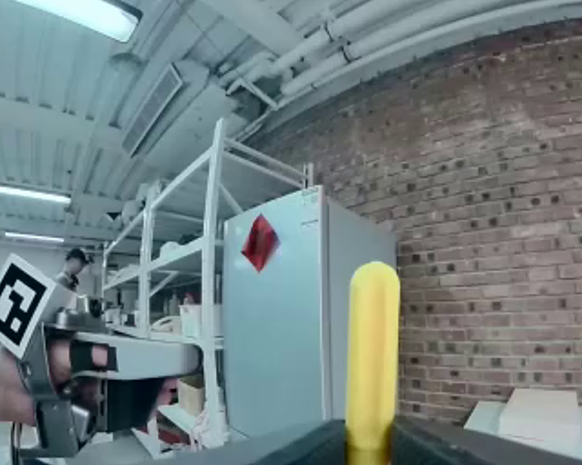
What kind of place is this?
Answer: An indoor workshop or storage area
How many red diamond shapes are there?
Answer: One
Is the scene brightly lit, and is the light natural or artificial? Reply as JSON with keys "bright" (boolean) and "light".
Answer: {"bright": true, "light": "artificial"}
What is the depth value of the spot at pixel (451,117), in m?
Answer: 1.21
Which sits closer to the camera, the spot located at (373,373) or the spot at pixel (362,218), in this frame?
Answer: spot located at (373,373)
